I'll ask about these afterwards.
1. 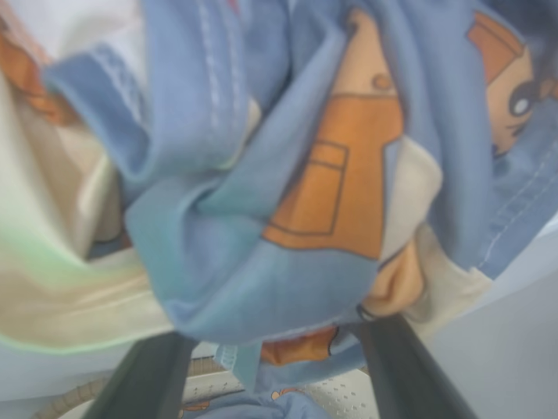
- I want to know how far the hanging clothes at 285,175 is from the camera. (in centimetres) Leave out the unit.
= 5.8
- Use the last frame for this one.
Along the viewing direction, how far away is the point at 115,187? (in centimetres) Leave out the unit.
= 6.2
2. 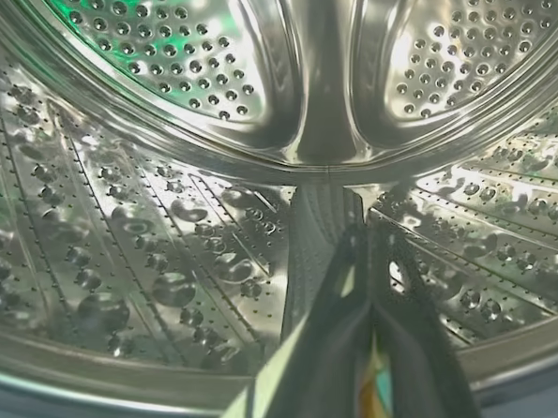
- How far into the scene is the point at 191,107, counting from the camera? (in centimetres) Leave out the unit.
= 42.4
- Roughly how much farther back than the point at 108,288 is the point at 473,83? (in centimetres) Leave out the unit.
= 6.6
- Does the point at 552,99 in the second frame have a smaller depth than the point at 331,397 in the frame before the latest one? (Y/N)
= N.
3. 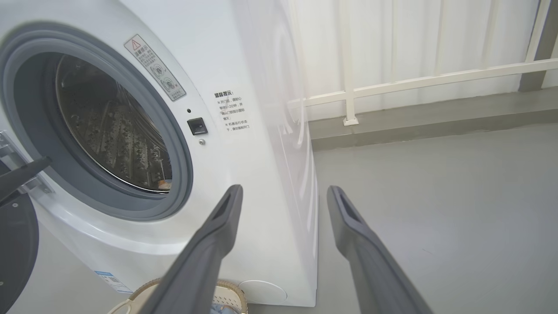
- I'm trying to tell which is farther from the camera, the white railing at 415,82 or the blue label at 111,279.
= white railing
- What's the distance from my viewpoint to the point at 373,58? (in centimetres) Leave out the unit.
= 98.9
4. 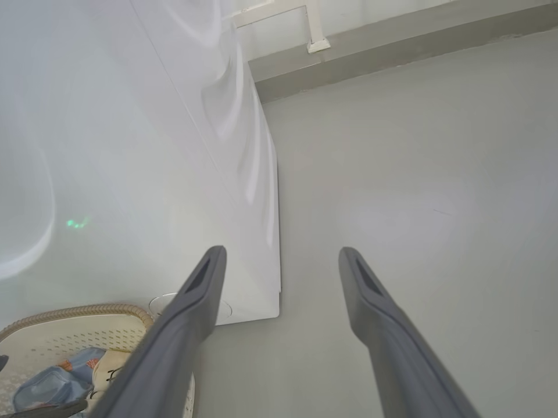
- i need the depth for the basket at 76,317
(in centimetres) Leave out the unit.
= 36.0
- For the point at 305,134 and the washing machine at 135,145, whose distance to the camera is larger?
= point at 305,134
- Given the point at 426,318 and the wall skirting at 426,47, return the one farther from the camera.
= wall skirting at 426,47
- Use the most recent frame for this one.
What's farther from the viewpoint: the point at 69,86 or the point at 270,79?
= point at 270,79
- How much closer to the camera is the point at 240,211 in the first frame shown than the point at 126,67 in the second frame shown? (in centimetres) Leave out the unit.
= 34.6
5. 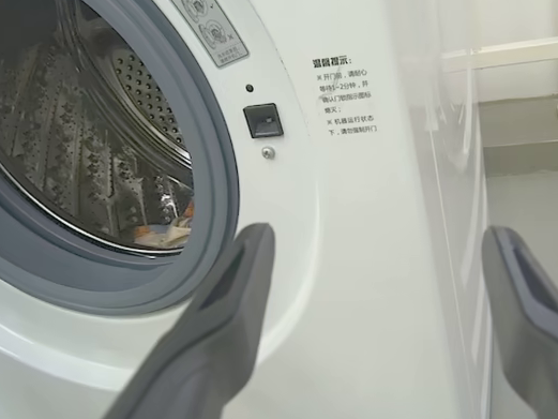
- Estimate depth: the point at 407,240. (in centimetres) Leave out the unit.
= 32.6
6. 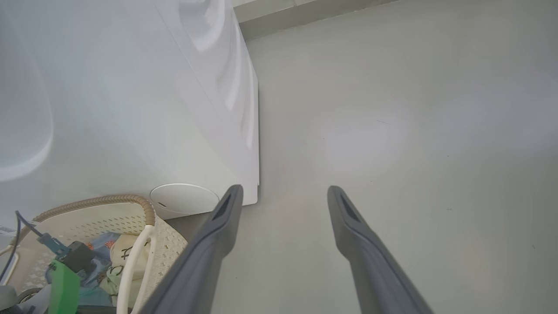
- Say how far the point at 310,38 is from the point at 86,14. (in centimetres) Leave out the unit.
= 76.7
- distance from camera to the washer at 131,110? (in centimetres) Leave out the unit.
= 21.6
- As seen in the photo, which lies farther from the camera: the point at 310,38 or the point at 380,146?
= point at 310,38
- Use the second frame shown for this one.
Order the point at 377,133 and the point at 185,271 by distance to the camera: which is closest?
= point at 185,271
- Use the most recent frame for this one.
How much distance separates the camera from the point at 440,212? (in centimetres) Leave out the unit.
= 33.3
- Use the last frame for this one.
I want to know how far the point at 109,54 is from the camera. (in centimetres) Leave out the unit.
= 17.3
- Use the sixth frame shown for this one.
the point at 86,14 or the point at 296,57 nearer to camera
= point at 86,14
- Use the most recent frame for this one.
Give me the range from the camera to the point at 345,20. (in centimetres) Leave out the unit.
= 77.9
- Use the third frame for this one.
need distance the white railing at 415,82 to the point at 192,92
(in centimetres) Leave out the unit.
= 110.8
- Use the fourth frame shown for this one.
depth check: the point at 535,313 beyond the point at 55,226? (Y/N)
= Y.
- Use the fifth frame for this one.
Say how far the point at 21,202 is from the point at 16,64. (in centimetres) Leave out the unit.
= 23.9
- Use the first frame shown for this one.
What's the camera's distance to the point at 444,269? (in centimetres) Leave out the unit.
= 7.1
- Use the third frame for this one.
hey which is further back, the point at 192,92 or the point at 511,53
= point at 511,53
